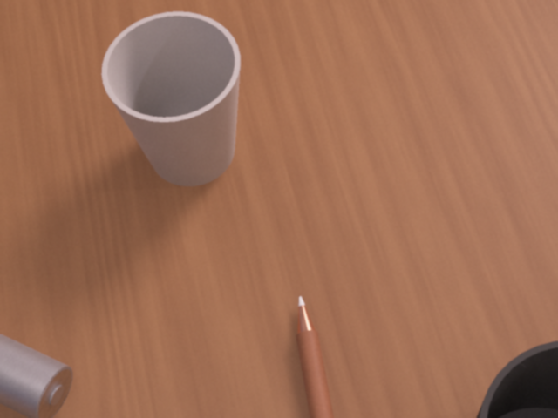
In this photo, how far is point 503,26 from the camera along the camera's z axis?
0.629 meters

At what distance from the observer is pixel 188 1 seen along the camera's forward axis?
2.153 ft

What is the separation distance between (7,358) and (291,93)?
0.246 metres

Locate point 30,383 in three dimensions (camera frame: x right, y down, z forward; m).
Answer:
(-0.129, 0.091, 0.487)

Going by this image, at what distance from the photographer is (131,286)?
0.548 metres

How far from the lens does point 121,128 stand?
0.605 metres

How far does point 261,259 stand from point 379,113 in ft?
0.415

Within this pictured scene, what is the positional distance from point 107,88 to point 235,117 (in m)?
0.079

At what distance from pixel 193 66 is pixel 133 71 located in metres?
0.037

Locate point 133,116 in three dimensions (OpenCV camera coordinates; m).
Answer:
(-0.078, -0.050, 0.504)

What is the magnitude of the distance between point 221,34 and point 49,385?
0.215m

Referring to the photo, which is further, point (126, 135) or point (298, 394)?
point (126, 135)

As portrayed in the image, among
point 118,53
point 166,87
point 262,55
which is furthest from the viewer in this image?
point 262,55

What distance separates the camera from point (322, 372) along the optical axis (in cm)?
50.4

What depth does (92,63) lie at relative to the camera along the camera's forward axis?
0.634m

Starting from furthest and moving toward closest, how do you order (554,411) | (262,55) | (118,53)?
(262,55)
(118,53)
(554,411)

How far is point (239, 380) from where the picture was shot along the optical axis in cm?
51.6

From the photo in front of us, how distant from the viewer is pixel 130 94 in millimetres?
554

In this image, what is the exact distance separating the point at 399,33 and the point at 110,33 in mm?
198

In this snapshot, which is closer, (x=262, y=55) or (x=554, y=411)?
(x=554, y=411)

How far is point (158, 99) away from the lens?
0.581 m

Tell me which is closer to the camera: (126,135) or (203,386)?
(203,386)

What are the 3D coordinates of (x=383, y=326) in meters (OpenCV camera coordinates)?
(0.059, 0.066, 0.527)
